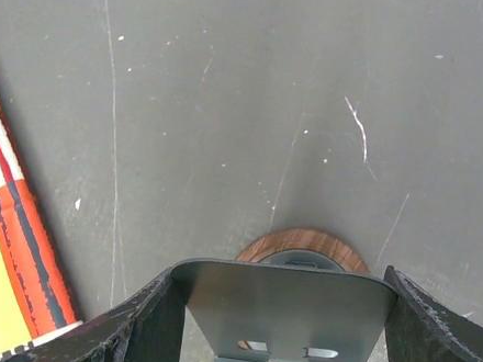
In the approach direction, what's the distance between the fingertips and the orange striped cloth at x=9, y=296?
A) 0.050 m B) 0.015 m C) 0.033 m D) 0.022 m
A
Determine whether the orange striped cloth at x=9, y=296 is positioned to the right of the gripper in the frame.
A) Yes B) No
B
